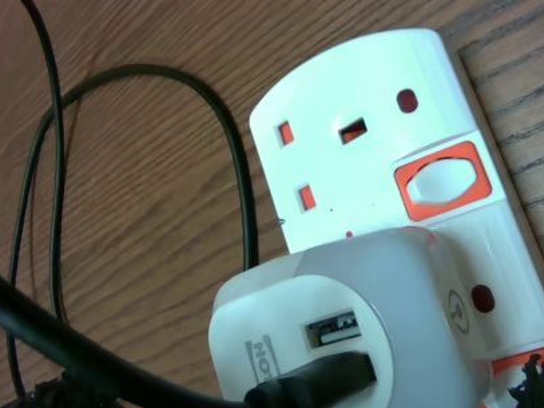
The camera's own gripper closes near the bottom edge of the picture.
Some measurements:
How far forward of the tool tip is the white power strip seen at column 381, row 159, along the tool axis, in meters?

~0.046 m

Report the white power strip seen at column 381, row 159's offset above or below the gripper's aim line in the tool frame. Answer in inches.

1.6 in up

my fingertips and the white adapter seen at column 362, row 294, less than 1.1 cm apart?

no

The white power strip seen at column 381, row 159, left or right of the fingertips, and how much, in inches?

0.8 in right

